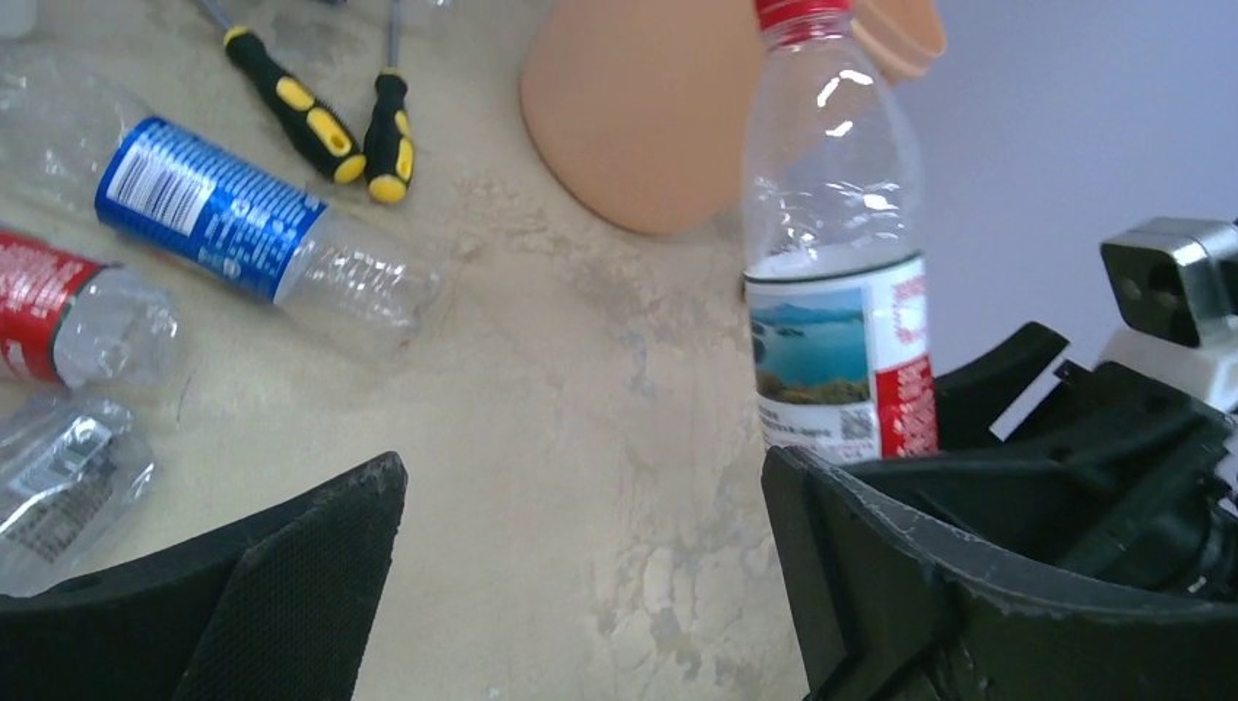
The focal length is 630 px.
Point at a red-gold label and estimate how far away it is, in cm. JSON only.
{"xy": [44, 273], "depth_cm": 21.6}
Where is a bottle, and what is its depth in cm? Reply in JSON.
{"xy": [831, 159], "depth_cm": 21.2}
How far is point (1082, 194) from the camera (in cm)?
59.6
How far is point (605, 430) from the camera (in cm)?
43.2
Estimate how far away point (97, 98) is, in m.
0.26
